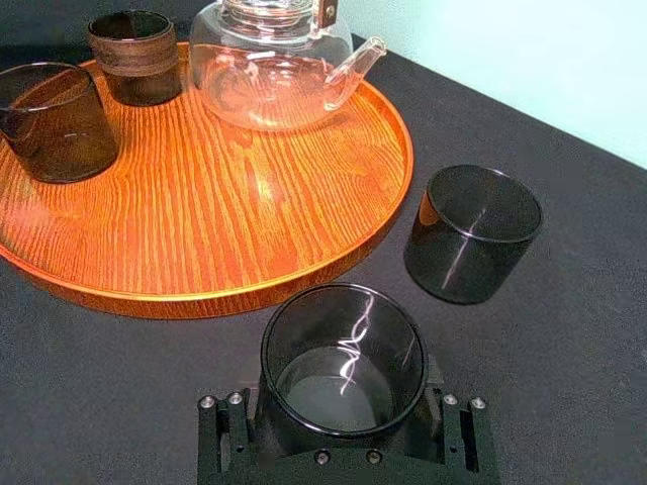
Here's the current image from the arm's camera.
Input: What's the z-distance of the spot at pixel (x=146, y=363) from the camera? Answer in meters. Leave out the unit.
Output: 0.204
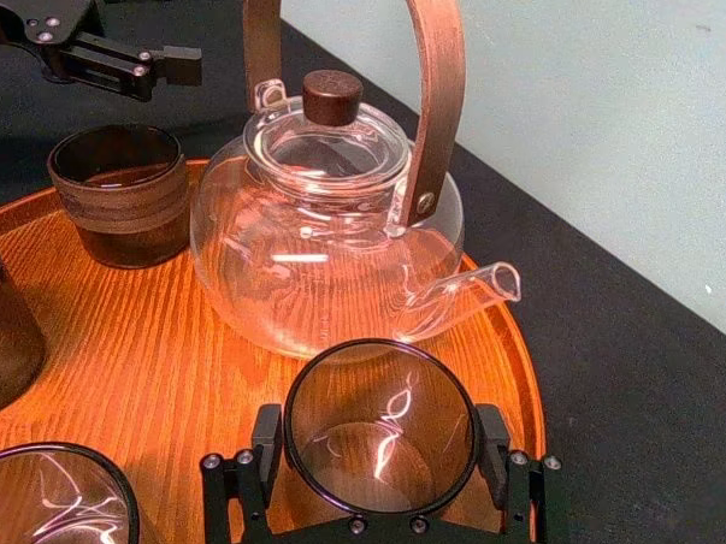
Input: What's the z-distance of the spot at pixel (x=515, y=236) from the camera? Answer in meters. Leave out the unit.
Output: 0.347
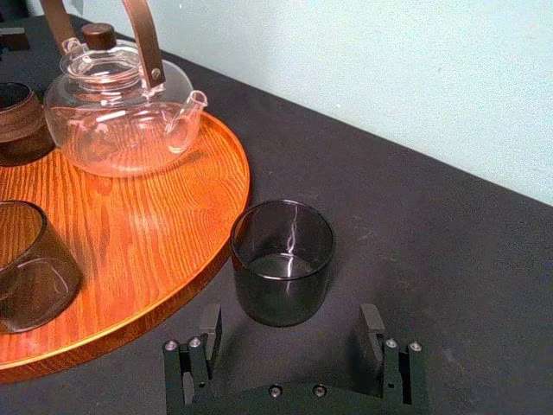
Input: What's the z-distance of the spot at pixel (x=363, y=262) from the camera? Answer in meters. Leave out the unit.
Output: 0.270
